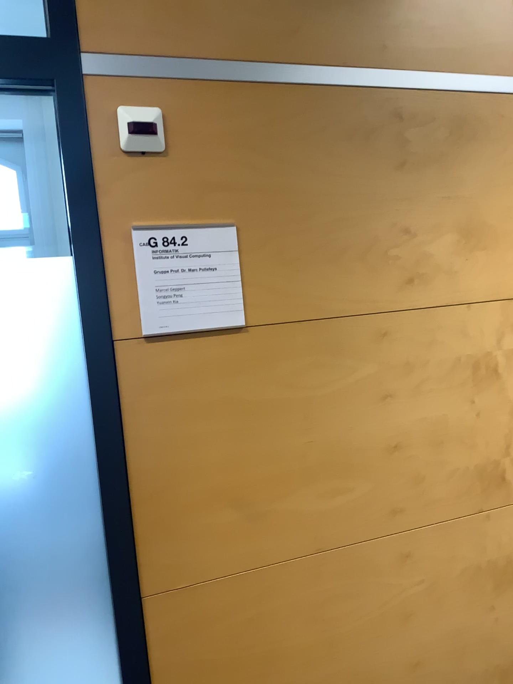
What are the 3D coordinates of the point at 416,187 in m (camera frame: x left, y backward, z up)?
(-0.37, -1.31, 0.34)

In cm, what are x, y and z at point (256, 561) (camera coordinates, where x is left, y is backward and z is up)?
(0, -118, -47)

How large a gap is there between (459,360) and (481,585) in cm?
55

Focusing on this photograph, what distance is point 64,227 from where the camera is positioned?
107 cm

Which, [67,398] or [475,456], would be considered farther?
[475,456]

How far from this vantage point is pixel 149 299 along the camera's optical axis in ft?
3.62

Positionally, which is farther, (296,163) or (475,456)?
(475,456)

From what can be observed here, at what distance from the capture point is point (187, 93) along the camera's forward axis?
1140 mm

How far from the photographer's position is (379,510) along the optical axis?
4.18 feet

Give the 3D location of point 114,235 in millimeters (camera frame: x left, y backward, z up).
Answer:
(268, -1087, 190)

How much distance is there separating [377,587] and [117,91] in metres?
1.18

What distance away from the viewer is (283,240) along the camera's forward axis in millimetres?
1202

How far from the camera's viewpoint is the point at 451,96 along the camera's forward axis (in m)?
1.34

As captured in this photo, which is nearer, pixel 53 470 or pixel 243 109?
pixel 53 470

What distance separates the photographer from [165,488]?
1117 mm

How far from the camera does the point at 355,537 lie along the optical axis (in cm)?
125

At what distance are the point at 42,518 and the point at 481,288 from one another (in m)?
1.09

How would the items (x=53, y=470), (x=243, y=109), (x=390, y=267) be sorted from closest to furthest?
(x=53, y=470)
(x=243, y=109)
(x=390, y=267)

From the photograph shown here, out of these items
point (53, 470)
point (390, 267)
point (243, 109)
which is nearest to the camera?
point (53, 470)

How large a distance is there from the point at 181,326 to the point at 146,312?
0.07 m

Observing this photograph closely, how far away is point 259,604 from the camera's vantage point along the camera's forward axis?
1180mm

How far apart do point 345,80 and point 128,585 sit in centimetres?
114

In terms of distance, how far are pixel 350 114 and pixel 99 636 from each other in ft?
3.91
